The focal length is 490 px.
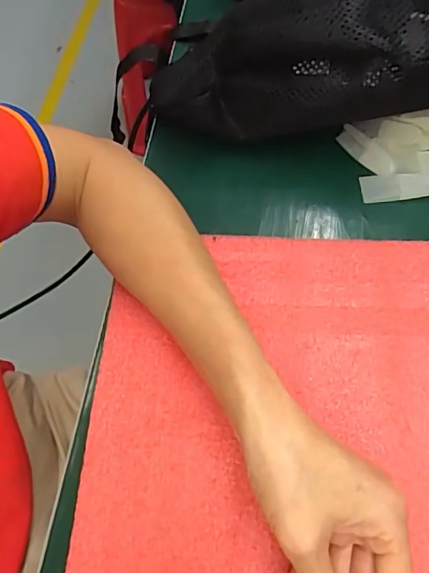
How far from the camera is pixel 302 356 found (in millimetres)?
309

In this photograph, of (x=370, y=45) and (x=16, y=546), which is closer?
(x=370, y=45)

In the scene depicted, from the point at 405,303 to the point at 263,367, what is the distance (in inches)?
4.94

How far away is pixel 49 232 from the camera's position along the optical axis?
690mm

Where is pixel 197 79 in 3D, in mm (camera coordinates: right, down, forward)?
(-12, -154, 356)

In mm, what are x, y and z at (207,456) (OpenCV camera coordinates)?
(-3, 98, 288)

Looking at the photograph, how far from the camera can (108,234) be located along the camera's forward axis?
1.021ft

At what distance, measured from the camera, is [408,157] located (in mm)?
370

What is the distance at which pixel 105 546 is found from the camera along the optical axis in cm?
27.2

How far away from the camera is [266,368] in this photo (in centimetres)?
24.9

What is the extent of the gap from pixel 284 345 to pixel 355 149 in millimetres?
179

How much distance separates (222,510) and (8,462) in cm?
14.1

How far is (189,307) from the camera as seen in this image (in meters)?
0.274

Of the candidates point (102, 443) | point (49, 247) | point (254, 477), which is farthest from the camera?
point (49, 247)

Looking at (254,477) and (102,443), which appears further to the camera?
(102,443)

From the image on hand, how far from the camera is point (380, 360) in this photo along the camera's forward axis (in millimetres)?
303

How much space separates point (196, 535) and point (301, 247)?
192mm

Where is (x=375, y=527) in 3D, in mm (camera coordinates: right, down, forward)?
(72, 106, 218)

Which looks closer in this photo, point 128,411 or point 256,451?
point 256,451

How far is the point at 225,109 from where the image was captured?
1.195 feet

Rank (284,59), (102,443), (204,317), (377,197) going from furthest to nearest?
(377,197) > (284,59) > (102,443) > (204,317)

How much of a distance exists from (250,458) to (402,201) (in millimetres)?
230

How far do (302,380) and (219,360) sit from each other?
0.242 feet
